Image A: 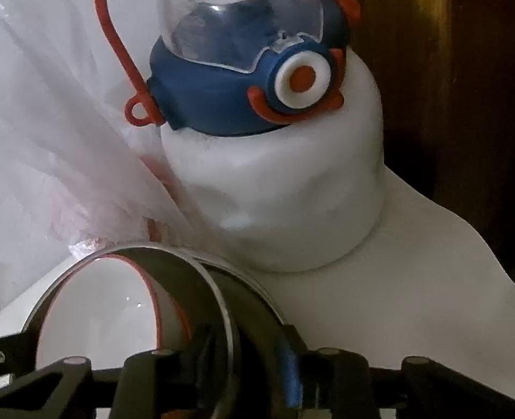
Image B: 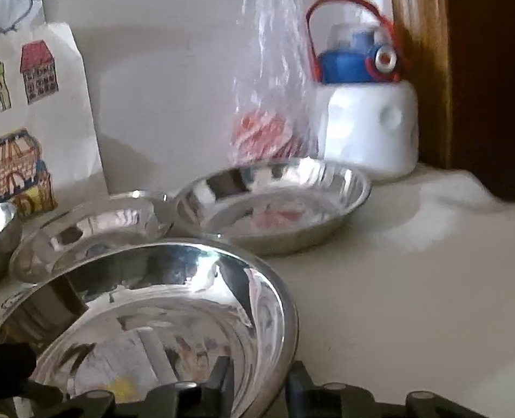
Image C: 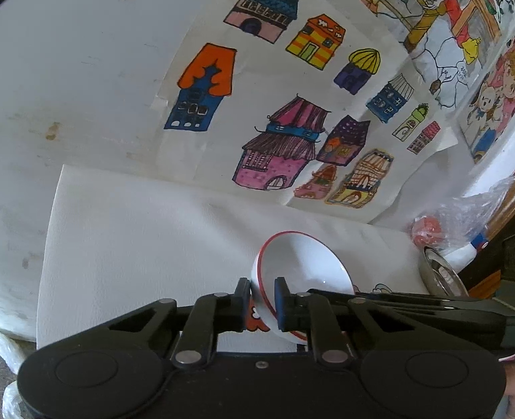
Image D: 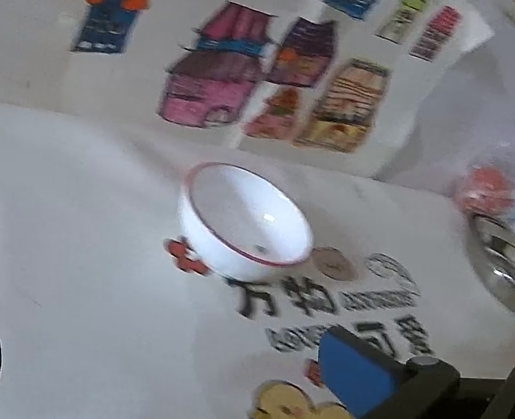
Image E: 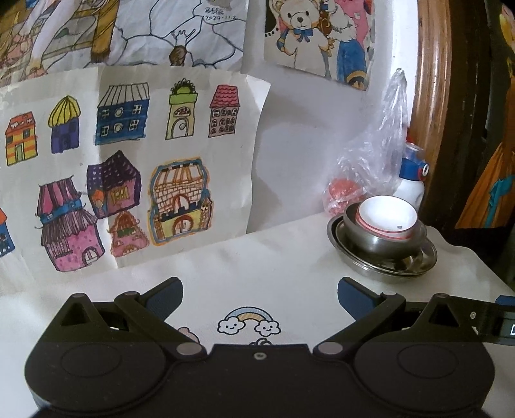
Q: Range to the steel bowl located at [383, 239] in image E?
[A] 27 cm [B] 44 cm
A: [A] 27 cm
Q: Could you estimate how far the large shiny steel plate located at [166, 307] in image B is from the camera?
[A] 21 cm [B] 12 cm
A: [A] 21 cm
